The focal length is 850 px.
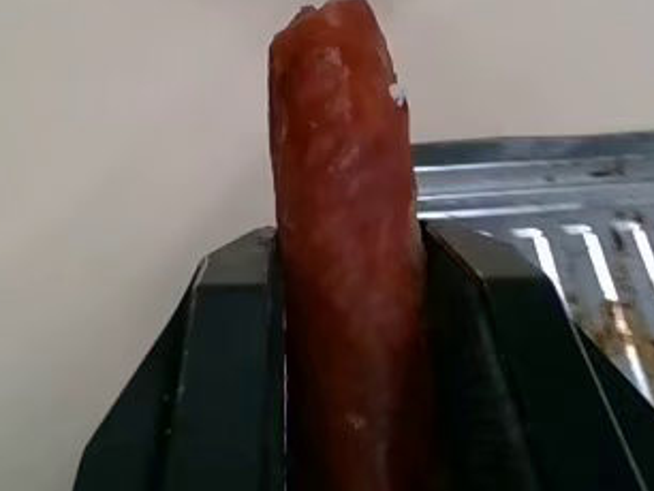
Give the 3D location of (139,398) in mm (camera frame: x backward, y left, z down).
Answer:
(-69, 15, 12)

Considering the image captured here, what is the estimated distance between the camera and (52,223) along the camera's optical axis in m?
0.191

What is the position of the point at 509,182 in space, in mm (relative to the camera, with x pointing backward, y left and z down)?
(-199, -43, -15)

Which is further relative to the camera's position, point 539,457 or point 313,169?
point 313,169

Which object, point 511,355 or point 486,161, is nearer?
point 511,355

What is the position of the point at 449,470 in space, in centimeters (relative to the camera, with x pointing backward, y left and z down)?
(-7.8, -1.1, 2.0)

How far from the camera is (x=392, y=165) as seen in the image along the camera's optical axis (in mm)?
88

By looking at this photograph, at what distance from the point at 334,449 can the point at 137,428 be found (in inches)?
0.77

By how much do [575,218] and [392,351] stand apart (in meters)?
0.128

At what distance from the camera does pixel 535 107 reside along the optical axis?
0.716 feet

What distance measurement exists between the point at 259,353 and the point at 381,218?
0.073 ft

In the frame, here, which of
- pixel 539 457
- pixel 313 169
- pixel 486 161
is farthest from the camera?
pixel 486 161

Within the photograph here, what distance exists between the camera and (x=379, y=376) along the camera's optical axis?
7.9 cm

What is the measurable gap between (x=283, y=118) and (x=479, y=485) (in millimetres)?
43

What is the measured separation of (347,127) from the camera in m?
0.087

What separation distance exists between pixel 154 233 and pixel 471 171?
74 millimetres

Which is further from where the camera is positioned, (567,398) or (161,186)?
(161,186)

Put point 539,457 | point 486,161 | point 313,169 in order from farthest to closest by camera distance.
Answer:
1. point 486,161
2. point 313,169
3. point 539,457

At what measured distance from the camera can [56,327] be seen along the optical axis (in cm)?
17.9

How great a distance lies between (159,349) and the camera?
74 millimetres

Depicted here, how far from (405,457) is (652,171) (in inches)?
5.90

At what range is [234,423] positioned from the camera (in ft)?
0.209

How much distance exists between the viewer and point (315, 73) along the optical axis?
0.089 metres
